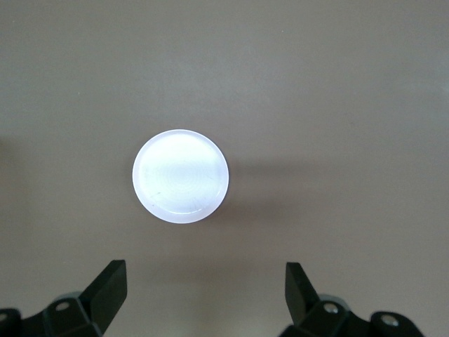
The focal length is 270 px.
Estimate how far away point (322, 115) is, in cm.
52.9
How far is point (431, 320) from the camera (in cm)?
61.0
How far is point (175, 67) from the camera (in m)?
0.506
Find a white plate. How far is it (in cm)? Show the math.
Position in the image: (179, 170)
Edges: (132, 176), (228, 176)
Size in pixels = 228 - 132 = 96 px
Real size: about 18.4 cm
Depth = focal length * real size / size in pixels = 270 * 18.4 / 96 = 51.8 cm
